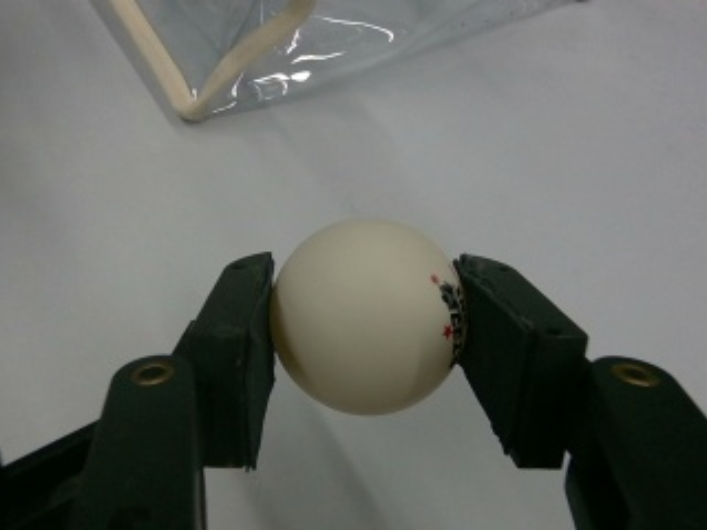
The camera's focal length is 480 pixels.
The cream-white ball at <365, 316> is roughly 3.1 centimetres across.
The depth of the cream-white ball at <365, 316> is 7.0 centimetres.
